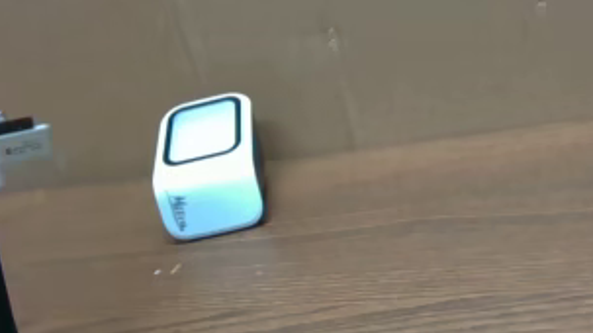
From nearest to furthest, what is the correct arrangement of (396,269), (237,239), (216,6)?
(396,269)
(237,239)
(216,6)

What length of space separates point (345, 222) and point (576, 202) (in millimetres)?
178

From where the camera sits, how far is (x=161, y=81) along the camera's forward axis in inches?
26.89

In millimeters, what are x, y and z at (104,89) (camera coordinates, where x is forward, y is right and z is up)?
(709, -209, 85)

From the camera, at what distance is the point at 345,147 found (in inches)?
25.89

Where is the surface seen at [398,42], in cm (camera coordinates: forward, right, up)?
(59.2, 9.6, 11.6)

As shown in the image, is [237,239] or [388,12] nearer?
[237,239]

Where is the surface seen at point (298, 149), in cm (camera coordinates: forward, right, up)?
(67.3, 0.3, 1.7)

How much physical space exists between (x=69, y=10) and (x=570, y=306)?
56.3 centimetres

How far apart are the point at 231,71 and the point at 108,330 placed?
11.60 inches

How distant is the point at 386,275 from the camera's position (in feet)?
1.427

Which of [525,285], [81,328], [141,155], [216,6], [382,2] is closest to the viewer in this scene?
[525,285]

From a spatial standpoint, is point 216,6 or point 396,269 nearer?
point 396,269

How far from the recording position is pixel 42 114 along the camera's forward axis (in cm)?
75.0

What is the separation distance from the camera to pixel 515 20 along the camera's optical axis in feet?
1.818

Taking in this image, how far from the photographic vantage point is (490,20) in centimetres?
56.0

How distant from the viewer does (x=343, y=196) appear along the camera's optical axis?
1.840 feet

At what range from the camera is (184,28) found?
2.126 ft

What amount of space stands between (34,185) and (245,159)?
387 mm

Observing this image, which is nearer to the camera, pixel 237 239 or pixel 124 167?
pixel 237 239

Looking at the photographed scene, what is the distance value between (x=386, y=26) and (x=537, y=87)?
0.490 ft

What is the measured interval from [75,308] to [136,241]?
0.096 metres

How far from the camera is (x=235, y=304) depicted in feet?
1.482
